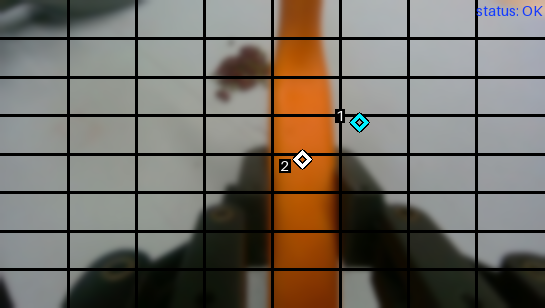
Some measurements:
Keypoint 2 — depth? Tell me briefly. The z-distance from the camera to keypoint 2 is 3.5 inches.
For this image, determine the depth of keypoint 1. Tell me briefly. Looking through the camera, keypoint 1 is about 9.4 inches away.
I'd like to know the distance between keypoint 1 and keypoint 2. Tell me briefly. Measured point to point, keypoint 1 and keypoint 2 are 6.6 inches apart.
